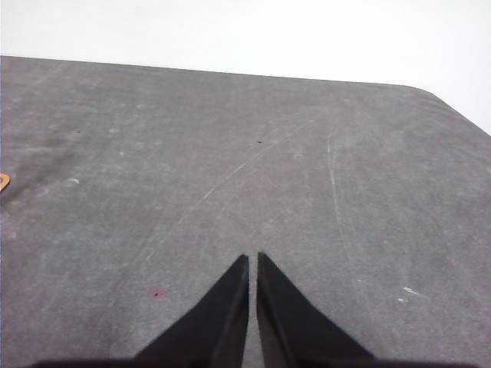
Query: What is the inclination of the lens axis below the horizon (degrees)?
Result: 35
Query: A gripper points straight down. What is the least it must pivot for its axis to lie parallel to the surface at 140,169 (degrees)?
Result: 90
